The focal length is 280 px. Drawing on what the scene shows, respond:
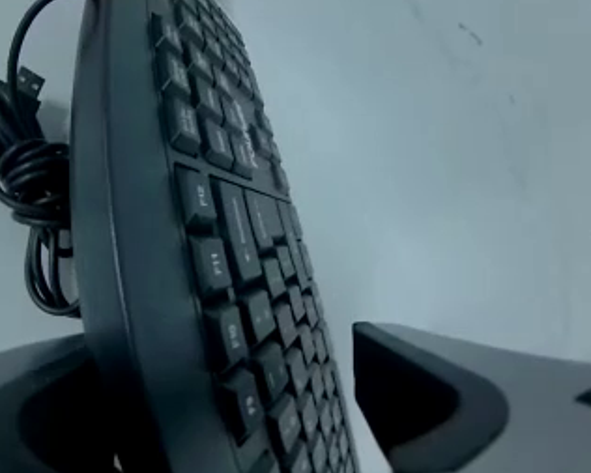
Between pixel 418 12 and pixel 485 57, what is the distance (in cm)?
7.2

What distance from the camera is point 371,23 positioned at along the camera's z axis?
20.3 cm

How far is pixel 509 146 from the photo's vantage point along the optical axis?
0.808 feet

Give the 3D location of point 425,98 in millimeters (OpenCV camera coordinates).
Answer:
(126, -124, 238)

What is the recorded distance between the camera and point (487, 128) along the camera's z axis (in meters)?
0.24

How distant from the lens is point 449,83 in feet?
0.73

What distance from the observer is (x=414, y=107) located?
0.25 metres

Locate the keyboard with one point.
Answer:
(214, 249)

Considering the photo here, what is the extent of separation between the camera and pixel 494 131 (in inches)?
9.47

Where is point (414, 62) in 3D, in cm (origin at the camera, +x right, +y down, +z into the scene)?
(11.2, -15.0, 21.8)

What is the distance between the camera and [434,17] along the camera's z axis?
0.615 ft

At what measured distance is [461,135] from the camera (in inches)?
9.96
